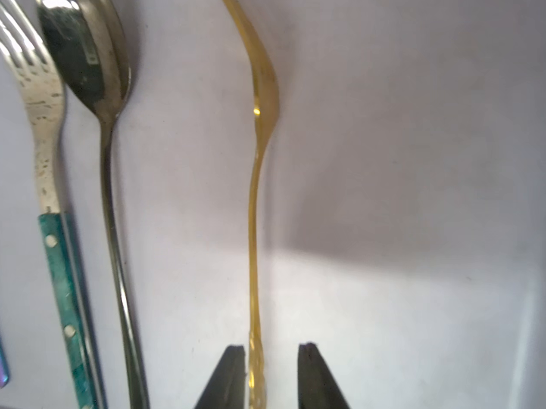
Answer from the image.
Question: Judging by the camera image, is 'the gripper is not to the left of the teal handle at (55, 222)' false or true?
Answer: true

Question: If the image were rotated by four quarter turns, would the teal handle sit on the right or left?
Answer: left

